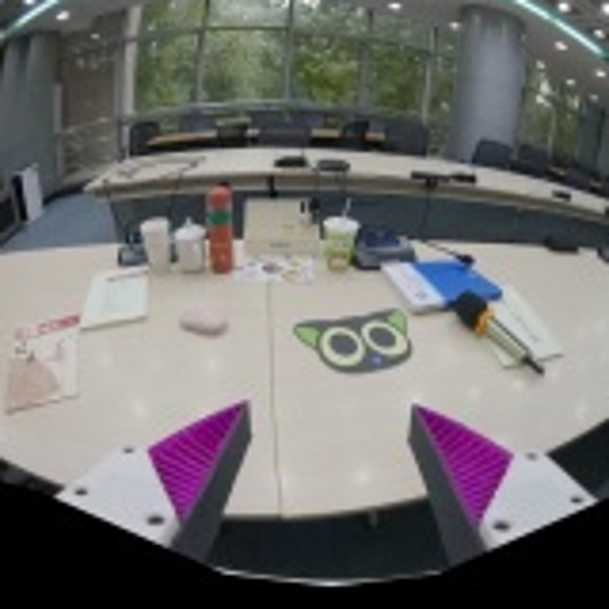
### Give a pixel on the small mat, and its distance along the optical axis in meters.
(355, 340), 0.67m

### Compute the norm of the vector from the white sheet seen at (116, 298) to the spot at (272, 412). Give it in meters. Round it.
0.51

